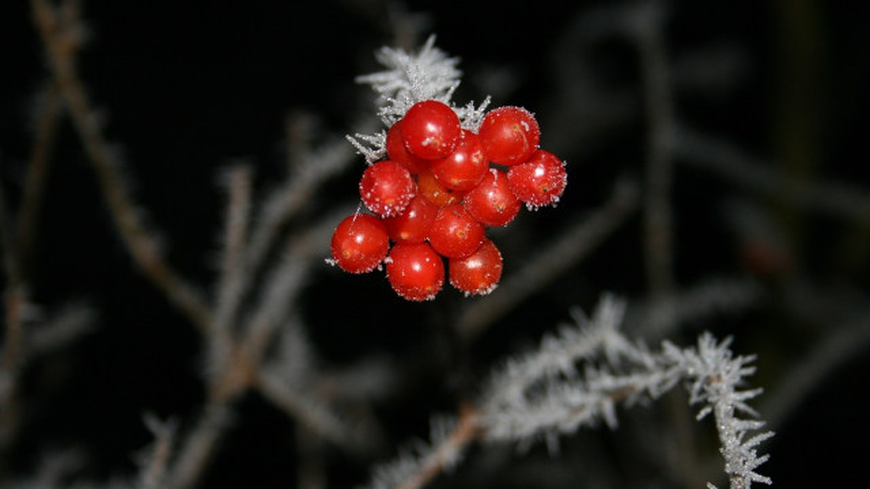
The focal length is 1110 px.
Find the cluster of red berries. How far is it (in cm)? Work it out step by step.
Pixel: (446, 198)
Edge pixels: (351, 272), (536, 128)
Span in pixels = √((536 − 351)² + (272 − 128)²) = 234 px
Physical span ≈ 3.7 cm
Distance from the camera = focal length × physical span ÷ span in pixels = 1110 × 3.7 ÷ 234 = 17.6 cm
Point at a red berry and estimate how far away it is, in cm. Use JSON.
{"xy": [431, 129], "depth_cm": 16.4}
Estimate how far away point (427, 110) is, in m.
0.166
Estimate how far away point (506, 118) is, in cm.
17.3
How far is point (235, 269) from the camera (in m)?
0.262
